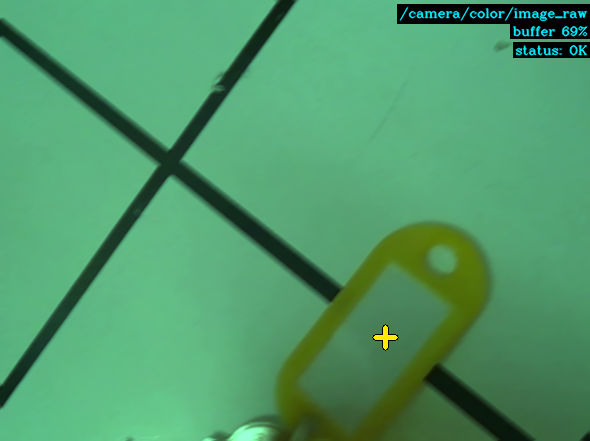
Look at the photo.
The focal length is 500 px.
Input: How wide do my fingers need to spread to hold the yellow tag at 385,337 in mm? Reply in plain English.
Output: The width of the yellow tag at 385,337 is 22 millimeters.
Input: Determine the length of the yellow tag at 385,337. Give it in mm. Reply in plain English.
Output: The overall length of the yellow tag at 385,337 works out to 45 millimeters.
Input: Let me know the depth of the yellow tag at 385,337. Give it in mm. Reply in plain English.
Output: Looking through the camera, the yellow tag at 385,337 is about 95 millimeters away.
